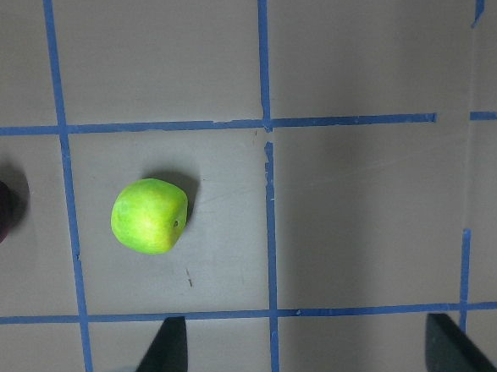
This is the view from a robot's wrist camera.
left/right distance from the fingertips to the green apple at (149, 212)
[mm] Roughly 141 millimeters to the left for the green apple at (149, 212).
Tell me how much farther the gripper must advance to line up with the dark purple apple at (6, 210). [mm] 285 millimeters from the fingertips.
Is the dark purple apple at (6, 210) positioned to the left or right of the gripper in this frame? Left!
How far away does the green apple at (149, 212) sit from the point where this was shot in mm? Approximately 402 millimeters.
